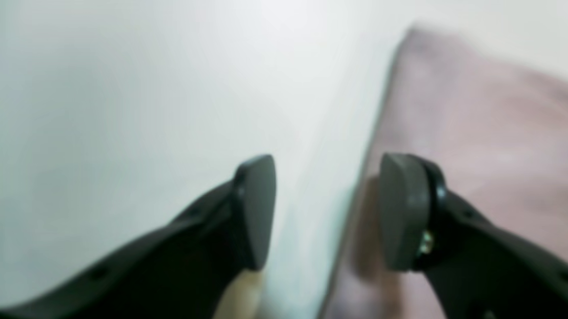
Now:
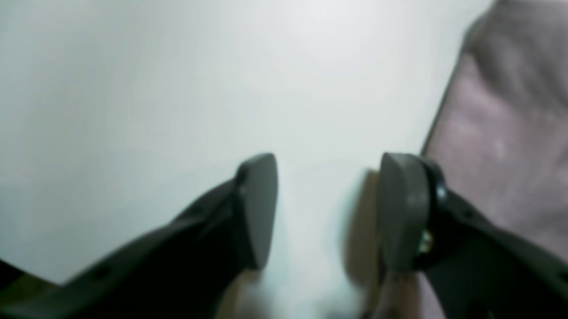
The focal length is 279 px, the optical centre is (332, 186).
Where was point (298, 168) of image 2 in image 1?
hidden
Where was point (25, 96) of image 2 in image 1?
out of view
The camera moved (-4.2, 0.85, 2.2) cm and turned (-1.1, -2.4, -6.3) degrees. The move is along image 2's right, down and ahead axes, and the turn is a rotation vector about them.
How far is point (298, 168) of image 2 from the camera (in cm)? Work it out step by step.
Match in image 1: hidden, so can't triangulate
Estimated depth ≈ 12.0 cm
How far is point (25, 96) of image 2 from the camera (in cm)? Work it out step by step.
Match in image 1: out of view, so can't triangulate
Estimated depth ≈ 9.8 cm
